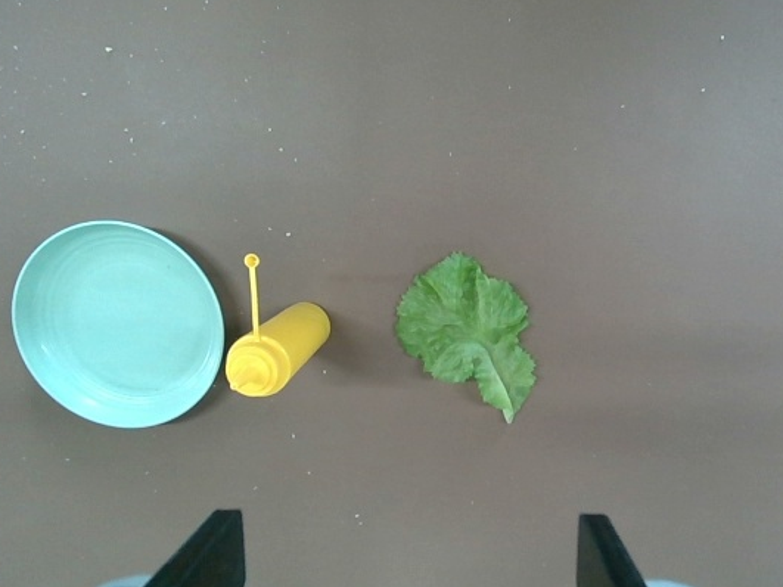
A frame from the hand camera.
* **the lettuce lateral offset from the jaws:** 2.1 centimetres right
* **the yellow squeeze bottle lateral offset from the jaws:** 12.0 centimetres left
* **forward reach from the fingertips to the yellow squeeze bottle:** 24.8 centimetres
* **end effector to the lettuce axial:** 38.3 centimetres
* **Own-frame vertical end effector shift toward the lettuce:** Up
